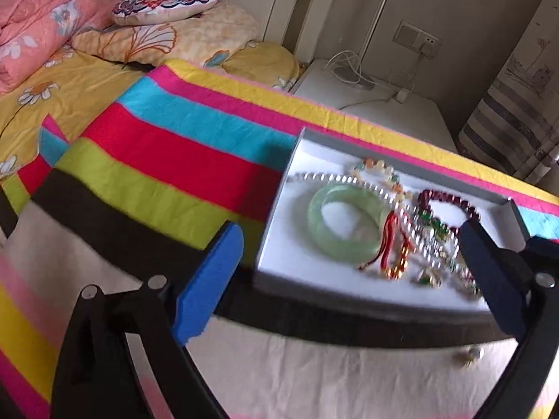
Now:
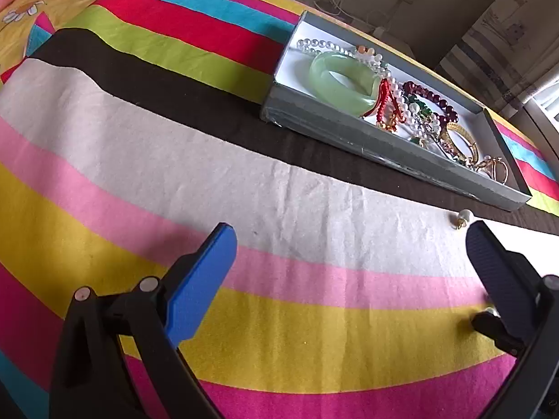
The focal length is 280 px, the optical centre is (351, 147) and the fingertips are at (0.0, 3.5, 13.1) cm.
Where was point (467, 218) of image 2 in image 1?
[477, 355]
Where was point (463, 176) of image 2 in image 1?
[474, 315]
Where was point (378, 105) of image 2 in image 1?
[383, 251]
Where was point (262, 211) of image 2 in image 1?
[259, 386]
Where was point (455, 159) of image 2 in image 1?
[470, 289]
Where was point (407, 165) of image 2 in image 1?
[413, 316]
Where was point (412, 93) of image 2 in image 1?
[428, 205]
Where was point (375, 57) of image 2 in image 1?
[386, 170]
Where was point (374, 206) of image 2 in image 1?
[372, 367]
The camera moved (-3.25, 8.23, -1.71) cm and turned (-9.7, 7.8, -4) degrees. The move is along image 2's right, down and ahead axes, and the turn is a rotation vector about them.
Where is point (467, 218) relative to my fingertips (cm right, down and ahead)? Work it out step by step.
Match in image 1: (477, 355)
Lens distortion: too large to triangulate
Depth by eye ≈ 21.3 cm
Right of the camera ≈ 9.7 cm
Down from the camera ≈ 5.9 cm
Offset = (right, down, depth) - fingertips = (9.7, 5.9, 21.3) - (0.0, 3.5, 13.1) = (9.7, 2.4, 8.2) cm
Would closing now pinch that exact spot? no
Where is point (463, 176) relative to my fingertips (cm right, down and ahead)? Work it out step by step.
Match in image 1: (474, 315)
Lens distortion: too large to triangulate
Depth by eye ≈ 22.9 cm
Right of the camera ≈ 9.8 cm
Down from the camera ≈ 2.6 cm
Offset = (right, down, depth) - fingertips = (9.8, 2.6, 22.9) - (0.0, 3.5, 13.1) = (9.8, -0.9, 9.8) cm
Would closing now pinch that exact spot? no
